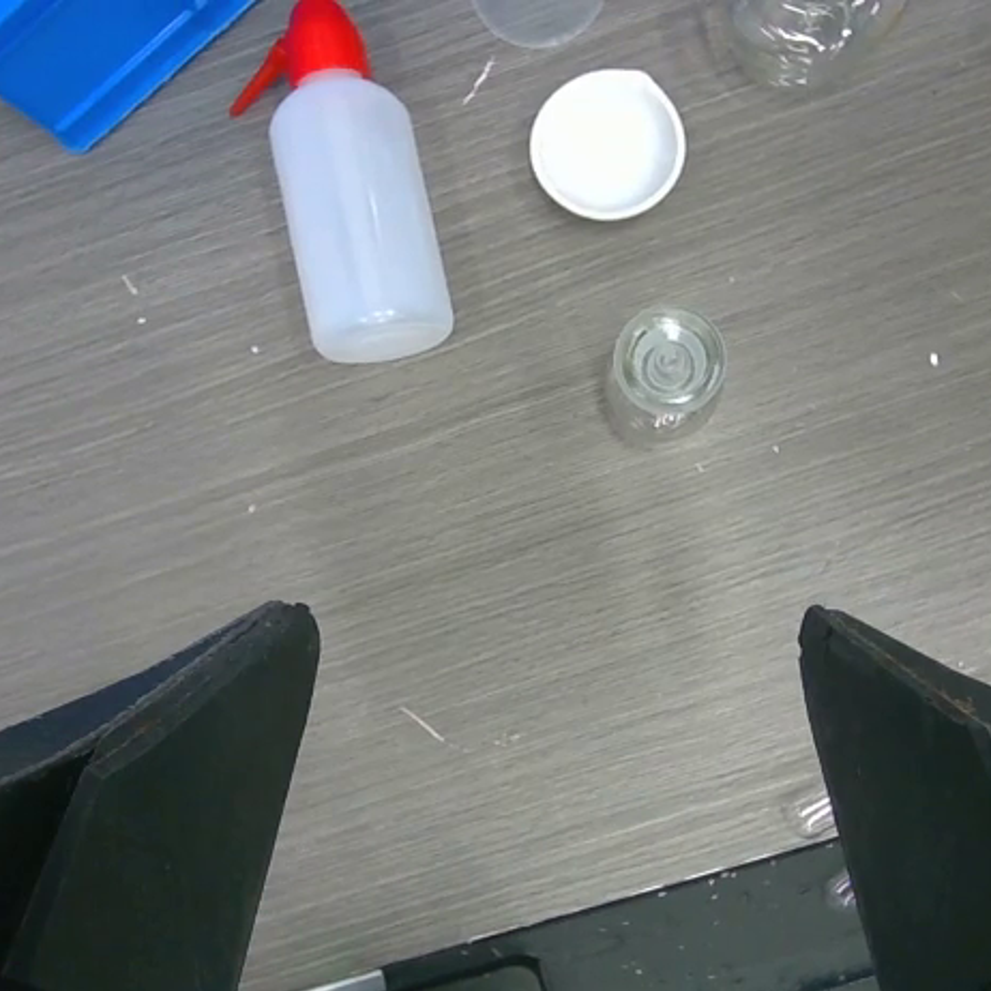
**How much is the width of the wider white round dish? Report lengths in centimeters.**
6.6cm.

